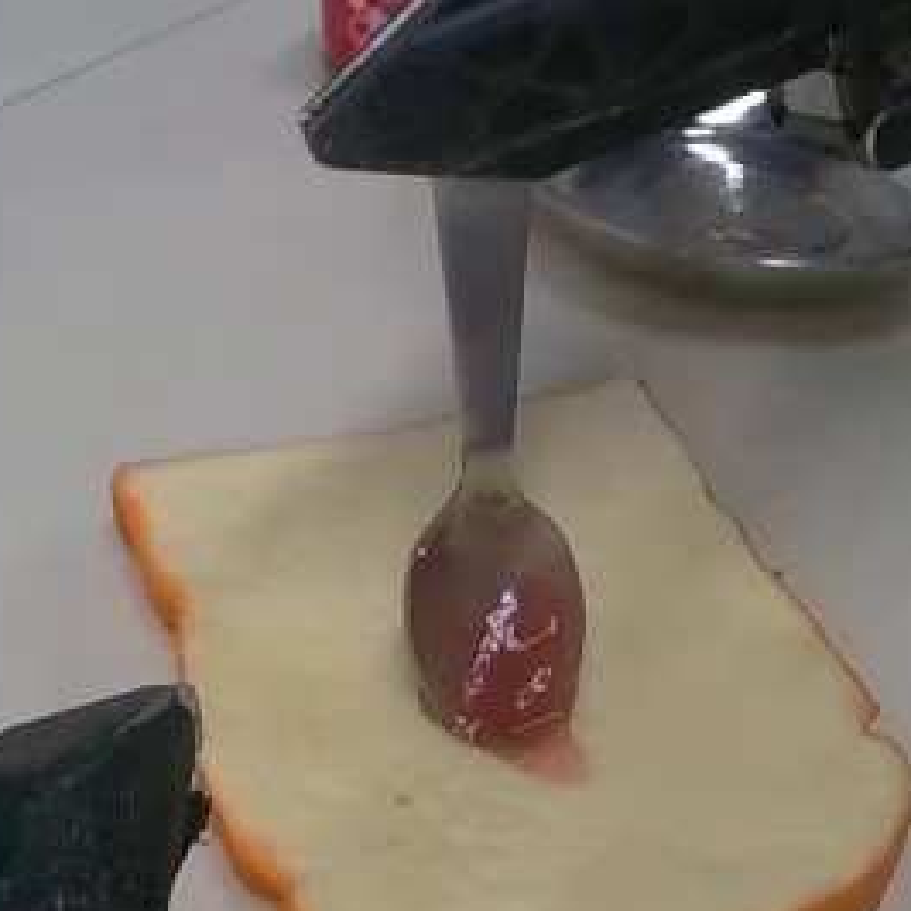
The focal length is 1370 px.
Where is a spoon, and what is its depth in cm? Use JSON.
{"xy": [494, 583], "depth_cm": 20.6}
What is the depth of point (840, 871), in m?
0.194
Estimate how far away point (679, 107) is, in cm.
17.9
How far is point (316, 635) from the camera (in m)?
0.223
